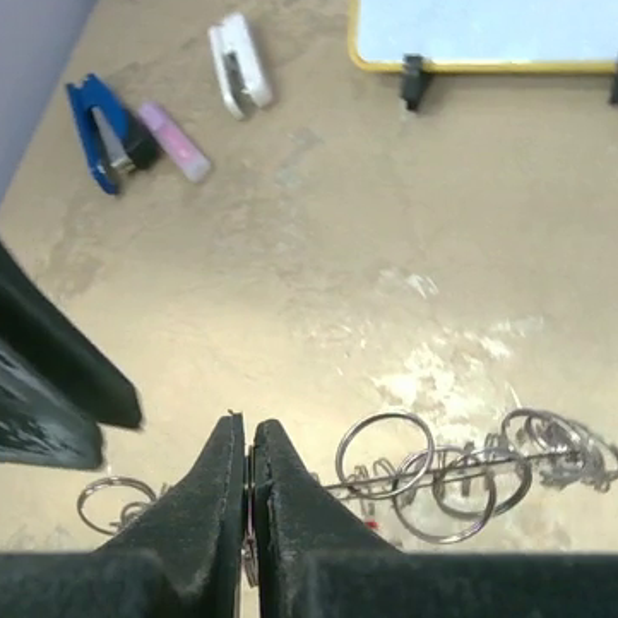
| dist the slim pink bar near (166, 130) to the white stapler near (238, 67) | 3.4 inches |
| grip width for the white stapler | 1.6 inches |
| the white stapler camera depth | 23.8 inches |
